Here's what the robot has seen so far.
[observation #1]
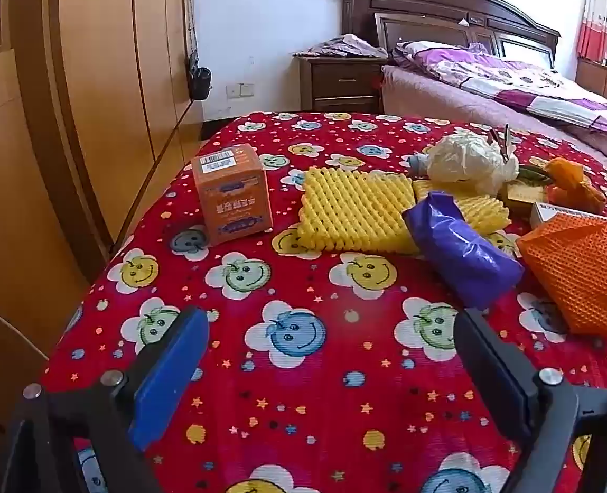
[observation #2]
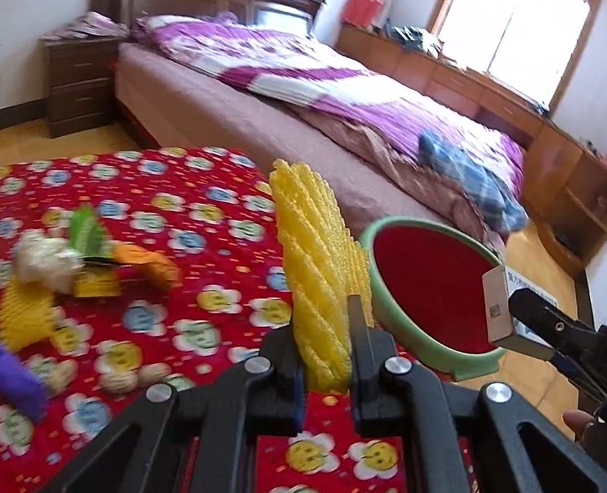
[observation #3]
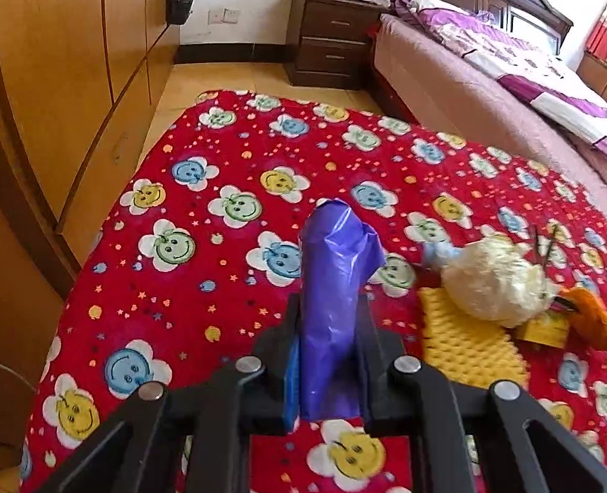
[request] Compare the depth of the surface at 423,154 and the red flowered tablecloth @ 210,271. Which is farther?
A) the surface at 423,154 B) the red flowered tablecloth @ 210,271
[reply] A)
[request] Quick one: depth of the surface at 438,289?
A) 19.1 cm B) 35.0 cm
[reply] A)
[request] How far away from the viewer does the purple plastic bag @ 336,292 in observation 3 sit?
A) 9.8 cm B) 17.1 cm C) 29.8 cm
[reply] A)
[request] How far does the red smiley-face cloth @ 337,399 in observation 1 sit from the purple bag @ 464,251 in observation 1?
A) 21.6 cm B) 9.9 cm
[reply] B)
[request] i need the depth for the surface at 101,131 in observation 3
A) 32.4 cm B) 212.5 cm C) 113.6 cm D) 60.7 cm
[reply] D)
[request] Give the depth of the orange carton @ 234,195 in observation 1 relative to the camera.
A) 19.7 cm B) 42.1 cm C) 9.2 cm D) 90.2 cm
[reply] A)
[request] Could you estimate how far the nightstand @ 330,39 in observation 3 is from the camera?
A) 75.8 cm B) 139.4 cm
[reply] B)
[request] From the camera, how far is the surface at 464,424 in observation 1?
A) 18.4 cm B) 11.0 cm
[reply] B)
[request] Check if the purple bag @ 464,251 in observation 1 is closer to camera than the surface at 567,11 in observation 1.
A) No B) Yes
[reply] B)
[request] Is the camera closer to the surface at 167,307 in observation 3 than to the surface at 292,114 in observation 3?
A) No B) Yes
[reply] B)
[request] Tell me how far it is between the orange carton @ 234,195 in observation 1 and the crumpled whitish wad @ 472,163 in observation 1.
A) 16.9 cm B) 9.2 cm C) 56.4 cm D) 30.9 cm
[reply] A)
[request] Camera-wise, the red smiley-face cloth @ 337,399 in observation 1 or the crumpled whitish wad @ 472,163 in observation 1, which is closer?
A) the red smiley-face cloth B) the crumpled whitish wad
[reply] A)
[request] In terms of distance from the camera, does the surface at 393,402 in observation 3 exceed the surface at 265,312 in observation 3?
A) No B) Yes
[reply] A)
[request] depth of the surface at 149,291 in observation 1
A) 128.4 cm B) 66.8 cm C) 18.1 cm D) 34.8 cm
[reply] C)
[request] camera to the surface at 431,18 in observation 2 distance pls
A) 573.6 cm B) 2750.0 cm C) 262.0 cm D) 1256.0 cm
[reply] C)
